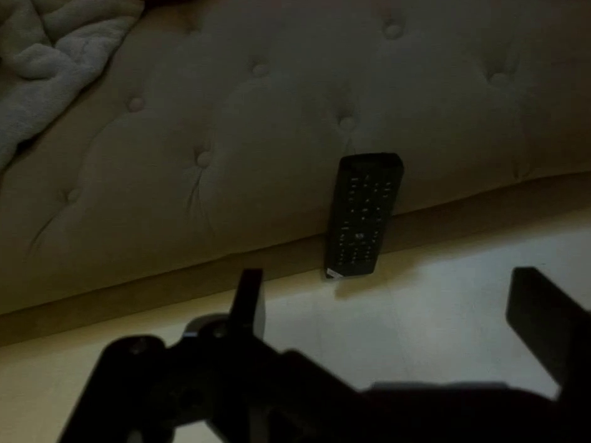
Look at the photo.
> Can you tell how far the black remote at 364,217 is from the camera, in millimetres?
about 416 mm
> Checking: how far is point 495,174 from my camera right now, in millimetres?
about 437 mm
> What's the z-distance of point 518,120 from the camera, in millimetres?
about 430 mm
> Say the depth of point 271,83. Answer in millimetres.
about 520 mm
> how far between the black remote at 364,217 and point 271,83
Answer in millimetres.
about 205 mm
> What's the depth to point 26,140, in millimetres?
about 566 mm
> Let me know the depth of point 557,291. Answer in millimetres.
about 134 mm
